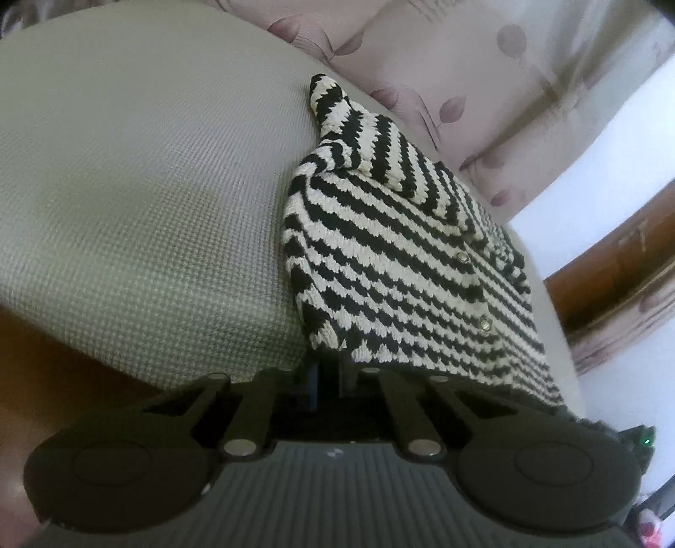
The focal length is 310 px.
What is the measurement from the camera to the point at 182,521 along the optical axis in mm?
37

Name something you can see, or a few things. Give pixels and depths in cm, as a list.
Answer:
- mauve leaf-print curtain (485,84): 52.5 cm
- pale grey waffle-textured cushion (139,202): 13.8 cm
- striped cardigan (405,261): 26.4 cm

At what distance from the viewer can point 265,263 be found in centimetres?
17.1

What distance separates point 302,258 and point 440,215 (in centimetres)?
24.5

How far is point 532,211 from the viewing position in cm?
80.6

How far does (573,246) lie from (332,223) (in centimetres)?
109.3

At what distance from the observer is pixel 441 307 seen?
262 millimetres

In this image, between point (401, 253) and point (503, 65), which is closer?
point (401, 253)

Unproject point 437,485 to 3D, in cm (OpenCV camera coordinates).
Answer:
(1.9, 3.8, 4.8)

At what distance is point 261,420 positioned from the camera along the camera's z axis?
0.070 metres

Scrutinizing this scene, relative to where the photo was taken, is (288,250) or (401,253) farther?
(401,253)

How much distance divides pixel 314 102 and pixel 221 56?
0.131m

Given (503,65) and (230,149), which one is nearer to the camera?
(230,149)

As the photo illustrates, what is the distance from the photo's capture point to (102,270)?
11.0 cm

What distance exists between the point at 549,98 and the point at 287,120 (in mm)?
640

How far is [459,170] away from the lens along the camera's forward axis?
711 mm

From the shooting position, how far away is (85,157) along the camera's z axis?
0.409 feet

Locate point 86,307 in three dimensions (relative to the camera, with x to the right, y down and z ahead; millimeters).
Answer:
(-102, 10, 100)
